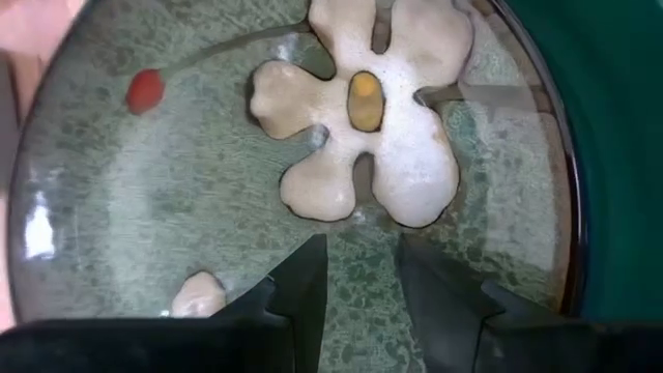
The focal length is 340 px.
How much is the distance from pixel x=375, y=93 to pixel x=615, y=209? Give it in inches. Digits only.
3.0
What's the depth to pixel x=578, y=258? Give it in inches. Digits only.
3.5
What's the z-distance of pixel x=339, y=35 from the camera? Give it in inches. Digits only.
4.5
What distance separates pixel x=516, y=224 from the camera? Give it in inches. Digits only.
3.7
Is it pixel x=192, y=17 or pixel x=615, y=209 that's farther from the camera?
pixel x=192, y=17
I want to know how far pixel x=271, y=156 is from the camera. Give it in inches. Digits only.
4.8
Distance of pixel x=375, y=93 from the lens? Give it in inches. Digits only.
4.4
Kindly provide the distance between pixel x=271, y=156 and pixel x=516, y=224. Give it in inches. Digits only.
3.2
